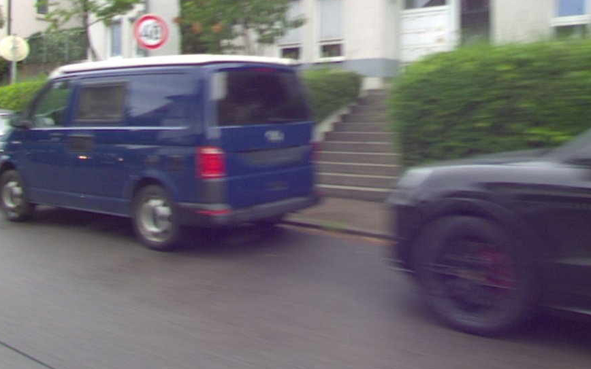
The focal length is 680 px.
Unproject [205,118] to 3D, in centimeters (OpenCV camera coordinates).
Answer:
(-88, -63, 663)

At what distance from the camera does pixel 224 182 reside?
6.70m

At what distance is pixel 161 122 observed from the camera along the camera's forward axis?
23.2 ft

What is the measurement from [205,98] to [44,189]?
3.05m

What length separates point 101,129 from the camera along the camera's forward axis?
25.2ft

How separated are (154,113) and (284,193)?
1591 mm

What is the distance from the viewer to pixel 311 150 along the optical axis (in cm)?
764

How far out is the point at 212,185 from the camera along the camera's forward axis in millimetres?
6648

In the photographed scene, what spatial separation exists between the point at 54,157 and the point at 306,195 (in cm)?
312

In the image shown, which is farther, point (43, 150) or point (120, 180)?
point (43, 150)

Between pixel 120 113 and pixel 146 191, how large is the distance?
34.8 inches

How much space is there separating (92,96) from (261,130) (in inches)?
92.0

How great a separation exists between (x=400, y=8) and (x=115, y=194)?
29.0ft

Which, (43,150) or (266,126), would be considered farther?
(43,150)

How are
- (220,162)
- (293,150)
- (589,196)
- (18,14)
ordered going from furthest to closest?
(18,14) > (293,150) > (220,162) > (589,196)

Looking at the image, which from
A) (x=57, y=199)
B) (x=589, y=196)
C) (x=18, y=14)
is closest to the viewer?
(x=589, y=196)

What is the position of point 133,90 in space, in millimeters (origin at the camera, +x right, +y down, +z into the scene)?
(-1770, -1003, 7419)

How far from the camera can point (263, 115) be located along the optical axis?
23.8 ft

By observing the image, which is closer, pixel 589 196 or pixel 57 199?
pixel 589 196

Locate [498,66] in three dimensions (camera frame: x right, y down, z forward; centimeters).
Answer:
(250, -140, 817)

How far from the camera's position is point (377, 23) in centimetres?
1393

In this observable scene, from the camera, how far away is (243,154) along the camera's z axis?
6.89 m

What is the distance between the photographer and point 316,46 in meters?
15.0
